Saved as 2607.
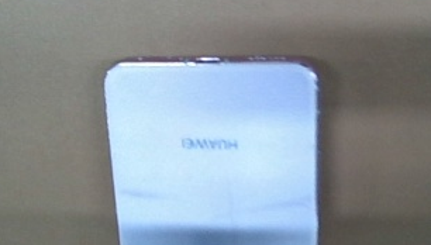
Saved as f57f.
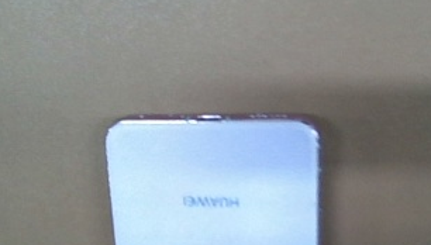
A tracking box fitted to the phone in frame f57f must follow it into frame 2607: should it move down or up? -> up
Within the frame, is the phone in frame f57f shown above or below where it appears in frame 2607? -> below
